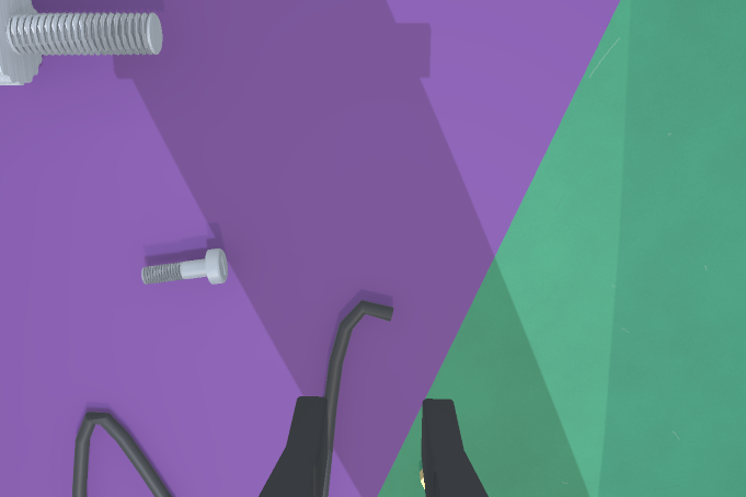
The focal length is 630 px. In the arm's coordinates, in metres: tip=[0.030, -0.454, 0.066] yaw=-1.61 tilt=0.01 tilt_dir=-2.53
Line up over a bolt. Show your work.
Bolt: pixel (190, 269)
Where the gripper would land: (373, 261)
Gap right in the picture: about -0.079 m
Gap up in the picture: about 0.000 m
Picture right, in the arm's axes = (cos(yaw), sin(yaw)) = (cos(-1.61), sin(-1.61)) = (-0.039, -0.999)
Picture up, in the arm's axes = (-sin(yaw), cos(yaw)) = (0.999, -0.039)
Move = gap right * picture right + gap up * picture up = -0.079 * (-0.039, -0.999) + 0.000 * (0.999, -0.039) = (0.003, 0.079) m
Target = tip + move = (0.030, -0.454) + (0.003, 0.079) = (0.033, -0.375) m
Length of the move = sqrt(0.003^2 + 0.079^2) = 0.079 m
Lined up already (within 0.02 m)? 0.079 >= 0.02, so no
